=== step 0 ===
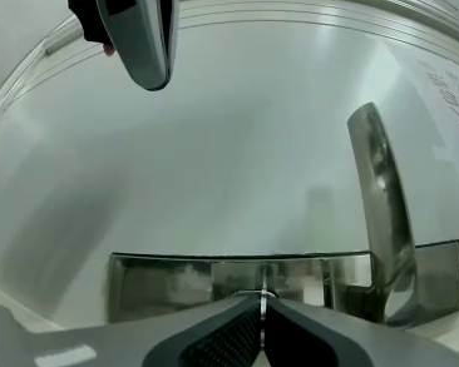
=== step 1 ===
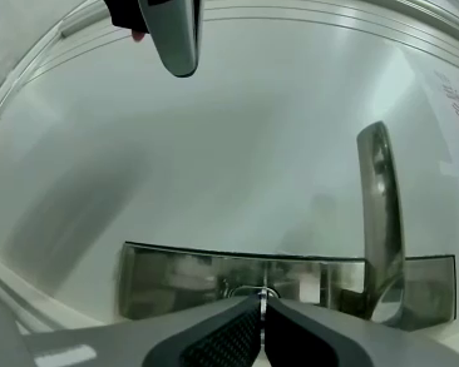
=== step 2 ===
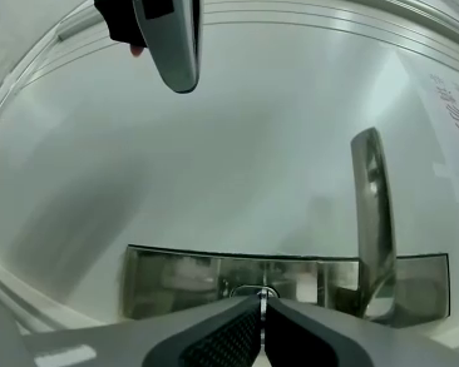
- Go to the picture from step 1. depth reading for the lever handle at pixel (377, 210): 8.7 centimetres.
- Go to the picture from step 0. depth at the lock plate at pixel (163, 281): 14.0 centimetres.
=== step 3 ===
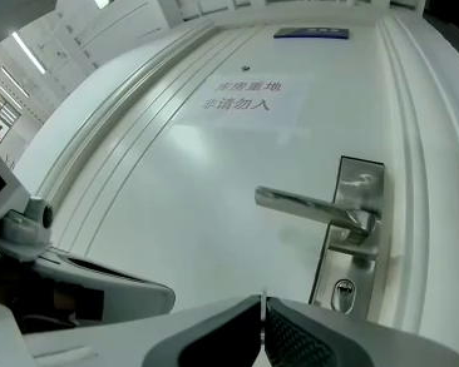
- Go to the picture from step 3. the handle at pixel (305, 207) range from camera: 18.2 centimetres.
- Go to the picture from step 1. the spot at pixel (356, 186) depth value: 15.6 centimetres.
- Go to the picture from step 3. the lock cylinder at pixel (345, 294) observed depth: 16.3 centimetres.
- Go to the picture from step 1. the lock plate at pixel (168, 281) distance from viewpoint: 15.2 centimetres.
